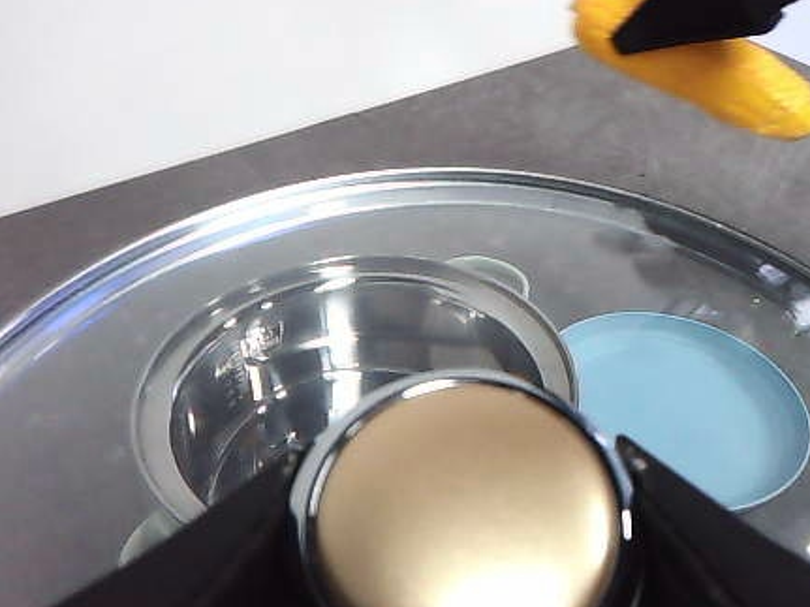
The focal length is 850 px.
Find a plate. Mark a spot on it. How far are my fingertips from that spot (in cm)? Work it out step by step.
Where the fingertips would meet: pixel (462, 466), depth ≈ 13.3 cm
Plate: pixel (685, 408), depth ≈ 62.9 cm
Ahead = object depth - fingertip depth = 62.9 - 13.3 = 49.6 cm
Right of the fingertips ≈ 16.3 cm
Down from the fingertips ≈ 5.7 cm
Straight-line distance = √(ahead² + right² + down²) = √(49.6² + 16.3² + 5.7²) = 52.5 cm
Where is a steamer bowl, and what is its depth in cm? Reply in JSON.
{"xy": [339, 352], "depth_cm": 49.5}
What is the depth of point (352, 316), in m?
0.494
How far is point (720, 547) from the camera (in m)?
0.094
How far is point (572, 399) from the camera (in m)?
0.454
